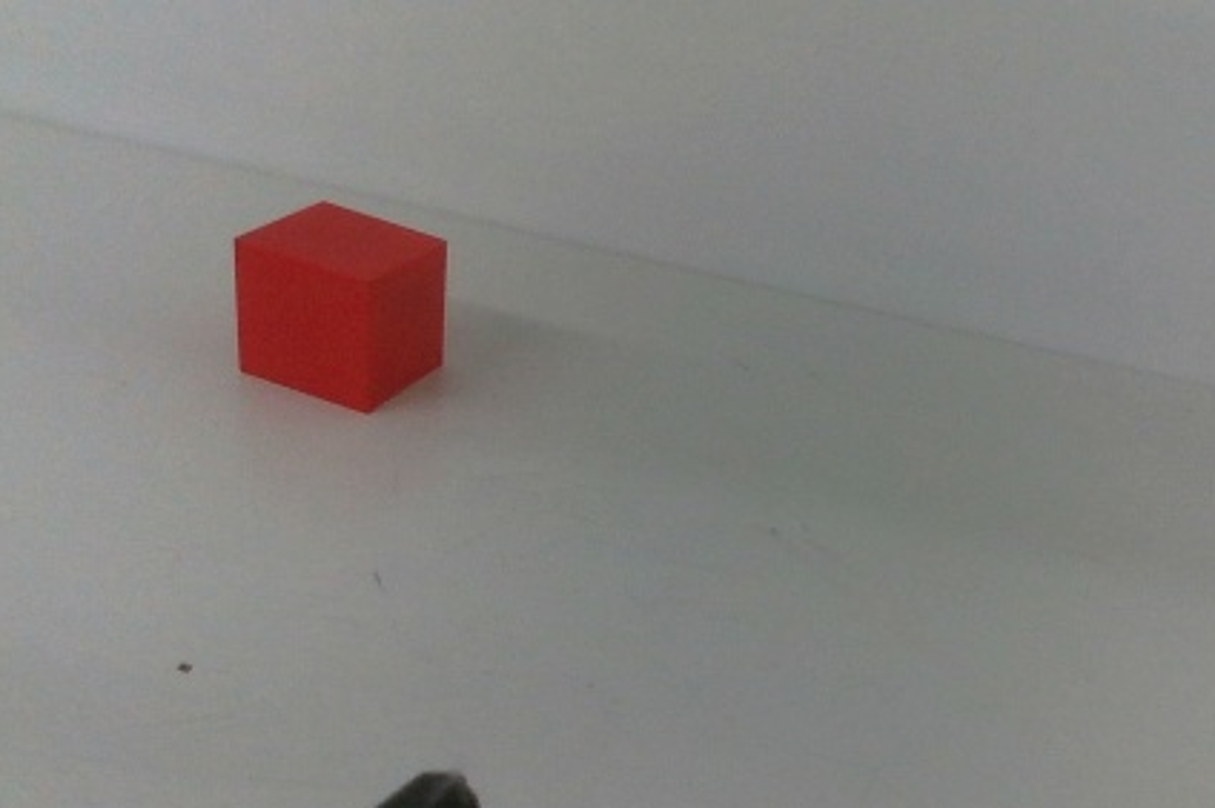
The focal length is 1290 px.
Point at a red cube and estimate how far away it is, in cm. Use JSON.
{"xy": [342, 308], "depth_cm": 44.2}
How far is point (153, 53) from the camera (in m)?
0.599
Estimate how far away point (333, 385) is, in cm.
45.9
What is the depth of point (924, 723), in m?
0.374
